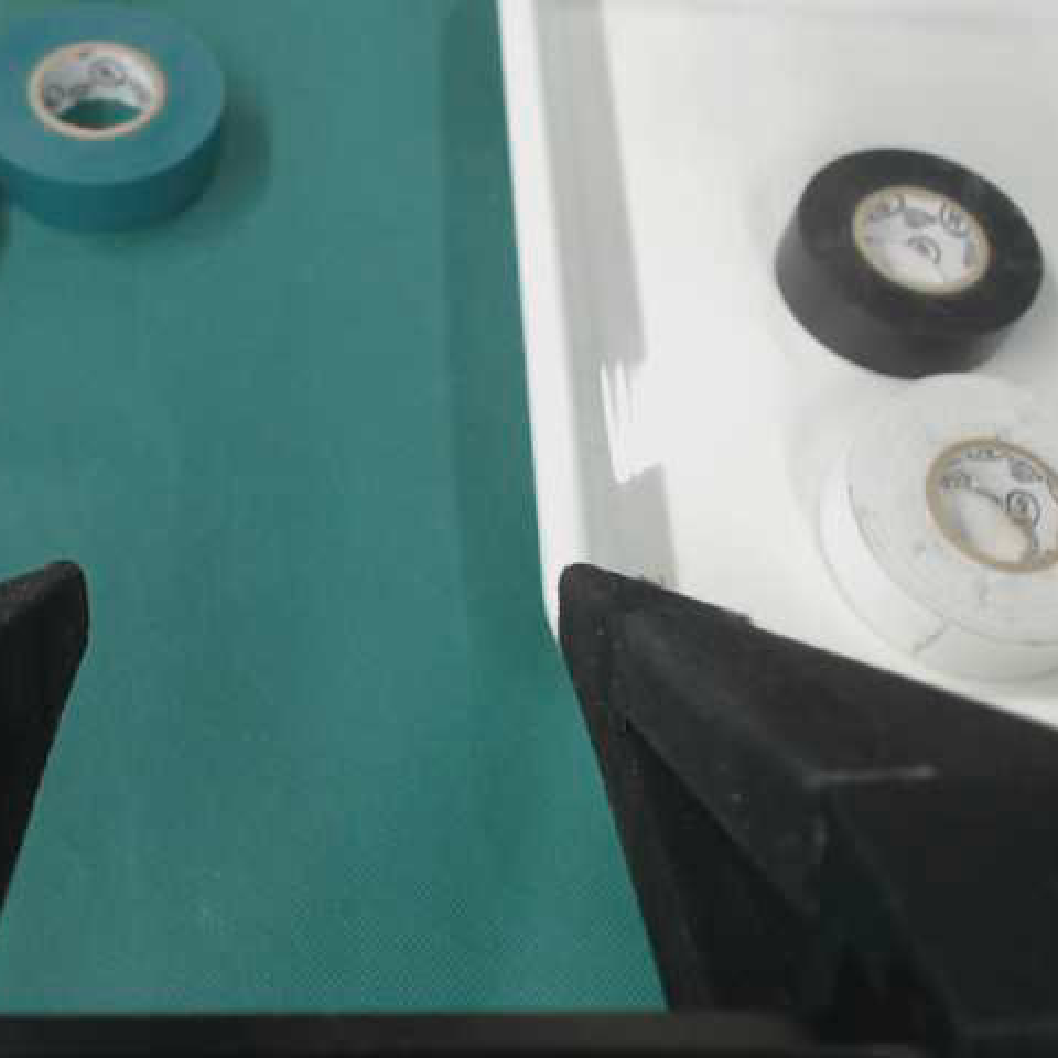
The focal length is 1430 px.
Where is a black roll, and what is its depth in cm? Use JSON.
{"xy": [907, 258], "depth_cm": 39.8}
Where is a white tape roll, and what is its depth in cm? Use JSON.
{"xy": [946, 494], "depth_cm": 35.0}
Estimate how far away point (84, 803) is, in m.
0.310
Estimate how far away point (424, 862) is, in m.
0.309
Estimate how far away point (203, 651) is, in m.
0.331
